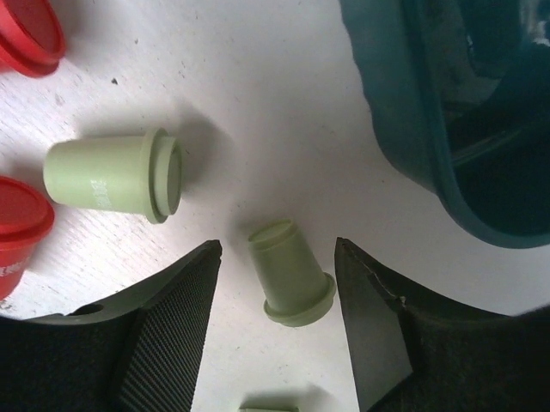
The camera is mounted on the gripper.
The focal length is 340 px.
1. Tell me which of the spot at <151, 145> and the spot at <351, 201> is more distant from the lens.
The more distant is the spot at <351, 201>.
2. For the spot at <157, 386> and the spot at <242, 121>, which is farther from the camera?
Looks like the spot at <242, 121>.
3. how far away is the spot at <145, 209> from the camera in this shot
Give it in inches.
It's about 4.8 inches away.
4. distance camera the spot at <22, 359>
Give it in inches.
I'd estimate 1.7 inches.
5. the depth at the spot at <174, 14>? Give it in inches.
5.0 inches or so.
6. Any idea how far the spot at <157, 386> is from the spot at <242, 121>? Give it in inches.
About 4.2 inches apart.
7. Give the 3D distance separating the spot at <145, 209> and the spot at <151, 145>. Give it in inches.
Roughly 0.9 inches in a straight line.
